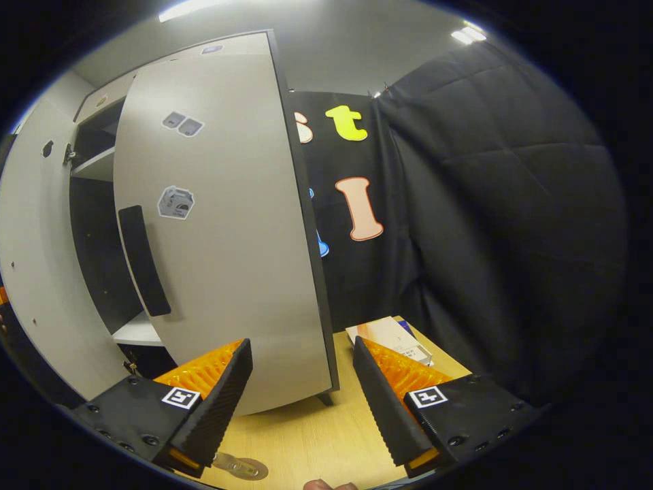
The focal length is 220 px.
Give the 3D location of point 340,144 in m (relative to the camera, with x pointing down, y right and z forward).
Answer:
(-0.540, 0.077, 0.929)

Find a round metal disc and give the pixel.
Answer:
(240,467)

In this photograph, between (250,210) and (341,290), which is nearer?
(250,210)

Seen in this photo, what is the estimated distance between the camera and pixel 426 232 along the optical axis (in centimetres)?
90.0

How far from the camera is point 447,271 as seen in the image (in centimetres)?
81.0

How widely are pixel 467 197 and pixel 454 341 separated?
70.2 centimetres

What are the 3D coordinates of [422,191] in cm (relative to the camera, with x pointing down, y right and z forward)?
(-27.2, 43.9, 88.5)

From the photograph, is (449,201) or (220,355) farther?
(449,201)

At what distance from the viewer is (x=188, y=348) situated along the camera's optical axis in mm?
233

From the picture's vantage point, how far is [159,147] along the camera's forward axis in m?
0.19

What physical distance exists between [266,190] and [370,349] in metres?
0.24

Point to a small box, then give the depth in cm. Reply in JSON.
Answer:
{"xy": [390, 337], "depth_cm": 57.4}

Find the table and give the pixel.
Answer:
(308,435)

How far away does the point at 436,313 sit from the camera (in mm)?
889

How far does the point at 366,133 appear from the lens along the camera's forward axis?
3.247 feet

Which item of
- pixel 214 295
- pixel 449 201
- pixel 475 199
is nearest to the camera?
pixel 214 295

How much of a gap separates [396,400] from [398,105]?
1.25 metres

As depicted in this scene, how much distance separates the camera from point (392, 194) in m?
1.00

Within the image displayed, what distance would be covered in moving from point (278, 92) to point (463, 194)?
738 mm

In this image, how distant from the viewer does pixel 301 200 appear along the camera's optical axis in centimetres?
29.5
